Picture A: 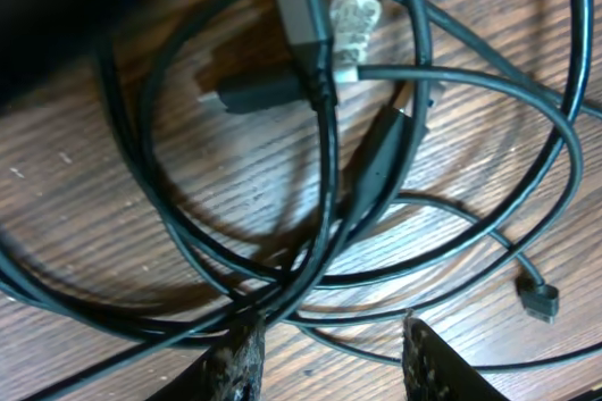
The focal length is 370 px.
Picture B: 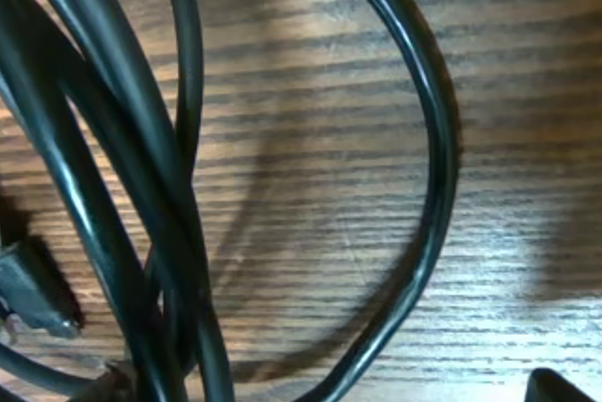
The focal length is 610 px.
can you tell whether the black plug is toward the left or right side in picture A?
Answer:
right
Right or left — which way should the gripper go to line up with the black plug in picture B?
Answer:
left
